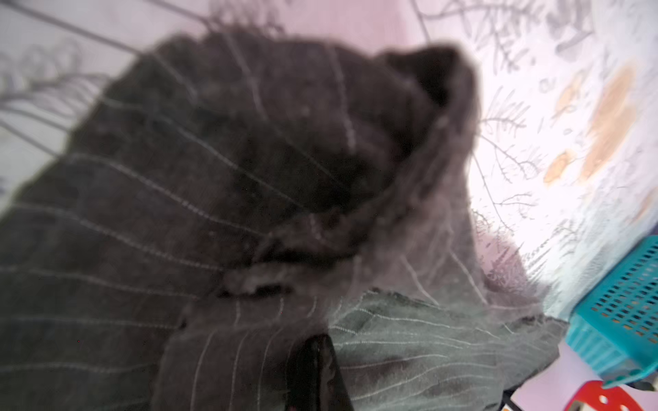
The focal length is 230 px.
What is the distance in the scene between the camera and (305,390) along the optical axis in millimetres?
66

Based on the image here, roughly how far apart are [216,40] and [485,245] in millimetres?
156

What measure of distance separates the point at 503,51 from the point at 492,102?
1.4 cm

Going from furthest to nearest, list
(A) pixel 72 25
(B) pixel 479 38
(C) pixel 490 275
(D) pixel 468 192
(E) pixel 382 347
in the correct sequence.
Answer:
1. (C) pixel 490 275
2. (E) pixel 382 347
3. (D) pixel 468 192
4. (B) pixel 479 38
5. (A) pixel 72 25

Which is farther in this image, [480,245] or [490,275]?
[490,275]

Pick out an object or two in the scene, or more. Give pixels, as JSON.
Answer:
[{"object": "shirt", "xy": [213, 213]}, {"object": "teal mesh basket", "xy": [626, 312]}]

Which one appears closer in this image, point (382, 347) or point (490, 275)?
point (382, 347)

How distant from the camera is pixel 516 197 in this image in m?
0.12

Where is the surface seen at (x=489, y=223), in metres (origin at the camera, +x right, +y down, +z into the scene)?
(0.093, 0.004, 0.125)

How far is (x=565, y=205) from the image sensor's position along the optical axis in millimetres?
164

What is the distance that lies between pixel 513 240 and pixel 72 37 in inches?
8.13

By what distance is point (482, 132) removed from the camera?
8.7 centimetres

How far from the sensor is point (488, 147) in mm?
93

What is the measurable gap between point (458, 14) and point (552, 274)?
0.30 m

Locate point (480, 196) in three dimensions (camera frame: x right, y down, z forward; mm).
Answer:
(76, -8, 108)

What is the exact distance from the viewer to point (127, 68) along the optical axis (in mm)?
38

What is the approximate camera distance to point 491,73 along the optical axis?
0.08 m

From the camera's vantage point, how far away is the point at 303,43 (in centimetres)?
4.8
